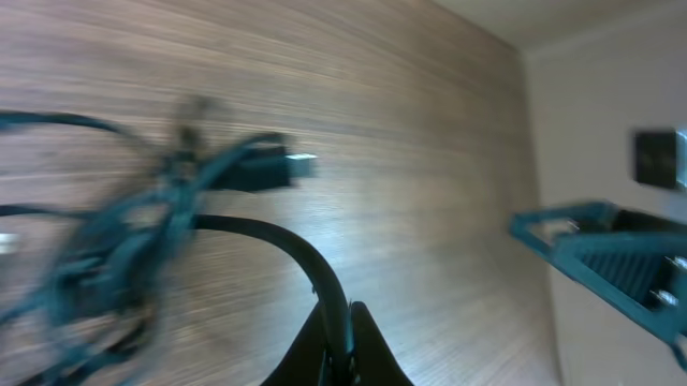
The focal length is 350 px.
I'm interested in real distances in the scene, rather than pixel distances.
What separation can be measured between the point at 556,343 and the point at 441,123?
1.977 feet

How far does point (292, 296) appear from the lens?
0.341 meters

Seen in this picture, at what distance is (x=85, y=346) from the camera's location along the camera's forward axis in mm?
231

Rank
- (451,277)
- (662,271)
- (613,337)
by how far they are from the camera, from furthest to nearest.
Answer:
(613,337) > (451,277) > (662,271)

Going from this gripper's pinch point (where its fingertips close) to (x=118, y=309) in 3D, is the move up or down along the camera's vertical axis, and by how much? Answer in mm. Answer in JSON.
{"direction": "down", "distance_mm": 49}

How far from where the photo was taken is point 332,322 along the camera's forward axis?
78mm

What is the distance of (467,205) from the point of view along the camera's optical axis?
0.576m

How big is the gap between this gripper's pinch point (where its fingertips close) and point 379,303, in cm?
34.1

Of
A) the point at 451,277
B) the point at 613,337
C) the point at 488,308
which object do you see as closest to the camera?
the point at 451,277

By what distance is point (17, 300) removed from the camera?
0.212 metres

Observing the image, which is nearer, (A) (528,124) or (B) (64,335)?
(B) (64,335)

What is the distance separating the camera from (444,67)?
0.573 meters

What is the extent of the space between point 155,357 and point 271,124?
221 mm

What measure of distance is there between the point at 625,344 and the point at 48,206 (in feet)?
3.081

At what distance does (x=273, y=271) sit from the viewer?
32.9cm

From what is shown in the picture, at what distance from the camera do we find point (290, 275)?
1.119 ft

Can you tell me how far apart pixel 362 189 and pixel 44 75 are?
30.0 centimetres

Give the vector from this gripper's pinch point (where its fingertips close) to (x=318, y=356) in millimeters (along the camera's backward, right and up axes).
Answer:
(32, -4, 4)

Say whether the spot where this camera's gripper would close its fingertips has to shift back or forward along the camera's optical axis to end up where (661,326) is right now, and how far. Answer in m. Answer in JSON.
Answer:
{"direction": "forward", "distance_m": 0.099}

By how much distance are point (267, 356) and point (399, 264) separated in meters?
0.202

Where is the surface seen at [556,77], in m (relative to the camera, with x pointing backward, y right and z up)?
(-0.751, 0.462, 0.254)

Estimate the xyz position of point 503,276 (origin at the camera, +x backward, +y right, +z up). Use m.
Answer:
(-0.640, 0.295, -0.152)

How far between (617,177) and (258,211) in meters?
0.721

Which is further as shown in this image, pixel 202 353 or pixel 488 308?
pixel 488 308

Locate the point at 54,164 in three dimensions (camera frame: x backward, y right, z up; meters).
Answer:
(-0.230, -0.194, 0.020)

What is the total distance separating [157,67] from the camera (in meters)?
0.279

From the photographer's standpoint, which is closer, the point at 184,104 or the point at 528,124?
the point at 184,104
